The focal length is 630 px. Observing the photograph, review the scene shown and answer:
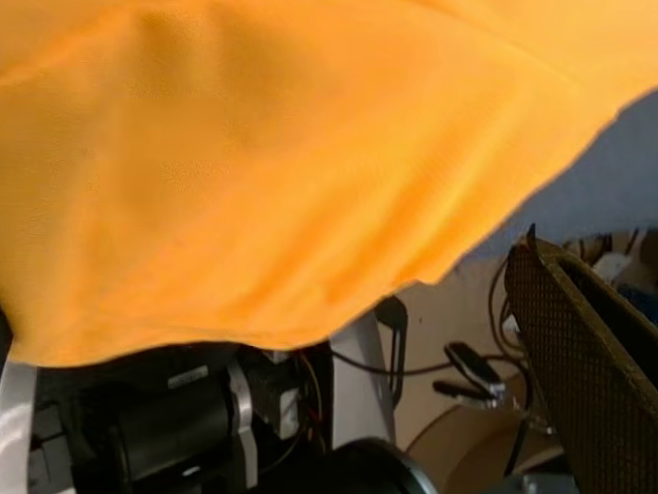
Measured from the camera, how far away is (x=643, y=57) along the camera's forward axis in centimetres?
19.7

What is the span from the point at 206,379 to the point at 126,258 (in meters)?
0.503

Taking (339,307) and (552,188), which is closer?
(339,307)

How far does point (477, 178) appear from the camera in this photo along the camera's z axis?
173 millimetres

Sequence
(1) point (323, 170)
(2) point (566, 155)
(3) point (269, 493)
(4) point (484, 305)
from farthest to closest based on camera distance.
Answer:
(4) point (484, 305)
(3) point (269, 493)
(2) point (566, 155)
(1) point (323, 170)

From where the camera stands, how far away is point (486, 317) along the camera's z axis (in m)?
1.187

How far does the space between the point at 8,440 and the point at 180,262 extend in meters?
0.406

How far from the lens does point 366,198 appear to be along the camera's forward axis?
15.8cm

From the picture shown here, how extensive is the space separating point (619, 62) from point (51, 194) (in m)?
0.159

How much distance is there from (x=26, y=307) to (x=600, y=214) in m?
0.241

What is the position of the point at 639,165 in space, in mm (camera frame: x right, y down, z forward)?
(115, -30, 262)

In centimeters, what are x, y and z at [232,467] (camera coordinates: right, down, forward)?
(-10.2, 23.0, 64.7)

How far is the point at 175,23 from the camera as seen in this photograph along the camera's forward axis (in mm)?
103

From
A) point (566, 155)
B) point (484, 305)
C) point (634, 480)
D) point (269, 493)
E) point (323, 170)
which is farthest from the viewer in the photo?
point (484, 305)

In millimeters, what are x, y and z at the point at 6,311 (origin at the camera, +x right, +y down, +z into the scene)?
(-60, 12, 110)

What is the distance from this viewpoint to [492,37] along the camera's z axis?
0.155 meters

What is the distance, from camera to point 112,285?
0.128m

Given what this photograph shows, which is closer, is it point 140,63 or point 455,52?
point 140,63

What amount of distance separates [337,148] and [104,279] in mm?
57

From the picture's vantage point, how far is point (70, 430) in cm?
53.9

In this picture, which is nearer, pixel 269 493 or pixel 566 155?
pixel 566 155

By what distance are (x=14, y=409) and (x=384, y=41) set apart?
433mm

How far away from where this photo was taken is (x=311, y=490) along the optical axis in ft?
1.393
